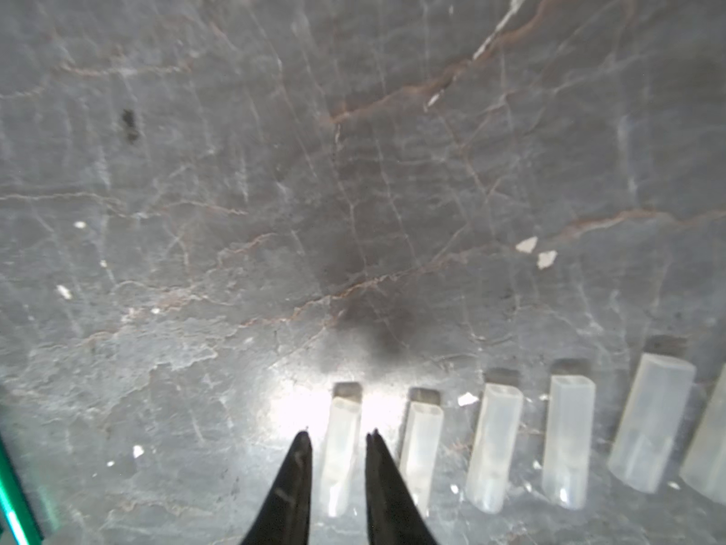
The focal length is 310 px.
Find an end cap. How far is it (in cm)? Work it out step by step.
Position in the image: (343, 453)
Edge pixels: (323, 454), (355, 458)
Size in pixels = √((355 − 323)² + (458 − 454)²) = 32 px
Actual size ≈ 1.3 cm
Depth = focal length × actual size / size in pixels = 310 × 1.3 / 32 = 12.6 cm
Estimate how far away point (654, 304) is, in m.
0.10
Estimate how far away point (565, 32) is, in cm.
7.9
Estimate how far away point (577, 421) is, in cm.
10.1
